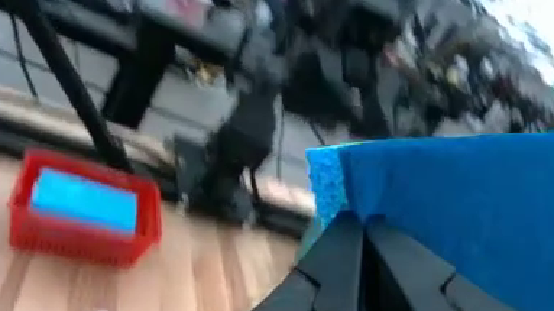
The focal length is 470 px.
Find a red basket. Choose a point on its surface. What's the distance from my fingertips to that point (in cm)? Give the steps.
Where the fingertips would meet: at (362, 233), depth ≈ 10.9 cm
Red basket: at (51, 235), depth ≈ 47.8 cm
Forward = object depth − fingertip depth = 47.8 − 10.9 = 36.9 cm
Right of the fingertips ≈ -28.2 cm
Down from the fingertips ≈ 6.5 cm
Distance = √(forward² + right² + down²) = √(36.9² + (-28.2)² + 6.5²) = 46.9 cm
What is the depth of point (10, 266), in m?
0.459
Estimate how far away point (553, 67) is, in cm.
491.7
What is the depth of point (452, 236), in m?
0.114
